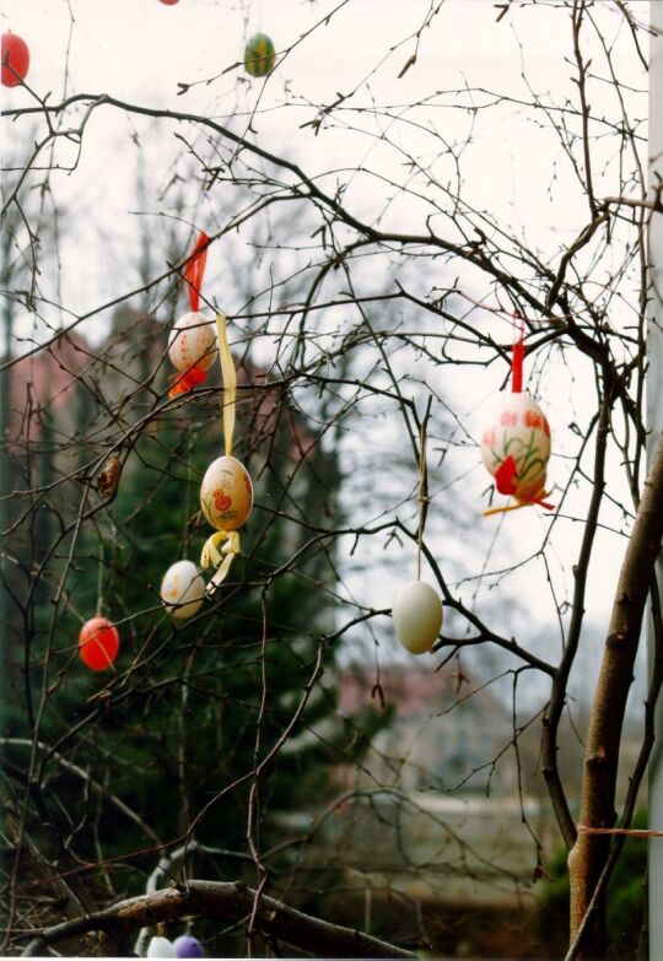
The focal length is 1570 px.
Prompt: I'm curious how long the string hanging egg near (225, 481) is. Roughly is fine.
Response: 21 cm

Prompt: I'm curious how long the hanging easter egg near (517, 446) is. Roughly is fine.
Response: 8 cm

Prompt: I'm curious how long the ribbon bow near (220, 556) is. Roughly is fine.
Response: 5 cm

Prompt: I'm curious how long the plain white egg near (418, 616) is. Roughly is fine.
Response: 5 cm

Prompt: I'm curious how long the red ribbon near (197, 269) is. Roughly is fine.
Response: 7 cm

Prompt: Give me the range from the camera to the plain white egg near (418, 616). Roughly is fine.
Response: 114 cm

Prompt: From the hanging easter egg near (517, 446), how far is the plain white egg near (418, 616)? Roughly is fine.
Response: 16 cm

